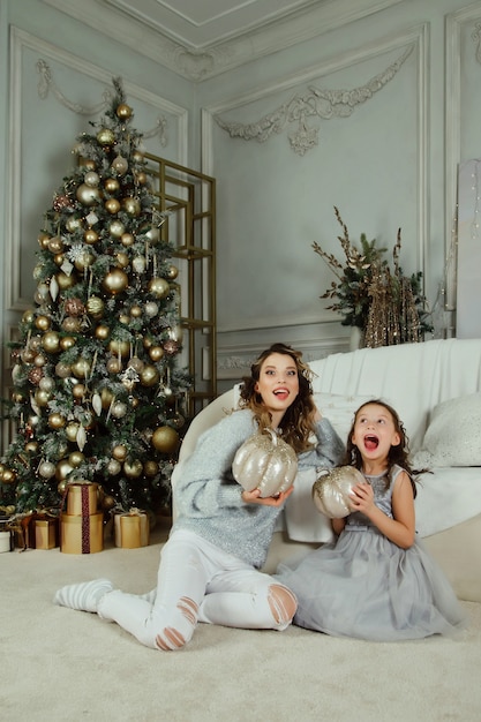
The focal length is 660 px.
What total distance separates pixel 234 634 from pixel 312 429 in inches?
26.3

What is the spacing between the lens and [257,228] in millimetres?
4840

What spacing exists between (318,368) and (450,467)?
1.13m

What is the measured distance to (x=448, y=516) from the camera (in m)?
2.19

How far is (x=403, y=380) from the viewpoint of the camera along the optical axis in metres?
3.14

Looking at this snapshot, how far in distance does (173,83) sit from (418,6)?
189 cm

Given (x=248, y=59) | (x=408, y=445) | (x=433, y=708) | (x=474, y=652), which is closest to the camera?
(x=433, y=708)

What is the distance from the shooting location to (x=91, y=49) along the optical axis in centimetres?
451

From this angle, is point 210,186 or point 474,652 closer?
point 474,652

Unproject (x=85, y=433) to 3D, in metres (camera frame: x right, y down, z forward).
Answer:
(-0.78, 0.37, 3.37)

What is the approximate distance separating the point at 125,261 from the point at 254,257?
159 cm

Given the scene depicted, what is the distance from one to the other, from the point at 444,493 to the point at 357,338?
5.75 ft

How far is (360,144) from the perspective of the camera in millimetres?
4328

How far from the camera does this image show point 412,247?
4066 mm

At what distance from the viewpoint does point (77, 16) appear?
439 centimetres

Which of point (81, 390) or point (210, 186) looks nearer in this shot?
point (81, 390)

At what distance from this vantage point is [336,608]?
6.00ft

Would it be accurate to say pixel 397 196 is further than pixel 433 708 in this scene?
Yes

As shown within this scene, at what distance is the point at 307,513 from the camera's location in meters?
2.38

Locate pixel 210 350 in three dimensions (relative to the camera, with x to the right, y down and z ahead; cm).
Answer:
(-22, -8, 495)

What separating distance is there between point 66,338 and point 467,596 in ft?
7.17

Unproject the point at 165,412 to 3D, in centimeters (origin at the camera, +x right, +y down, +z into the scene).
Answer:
(-41, 28, 360)

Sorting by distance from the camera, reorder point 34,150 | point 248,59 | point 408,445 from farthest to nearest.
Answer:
1. point 248,59
2. point 34,150
3. point 408,445
